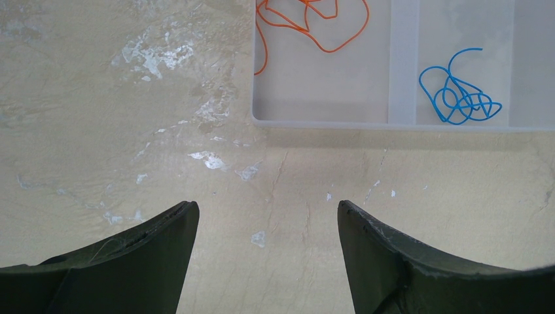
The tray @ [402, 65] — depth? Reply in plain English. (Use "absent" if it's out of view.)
It's about 0.297 m away.
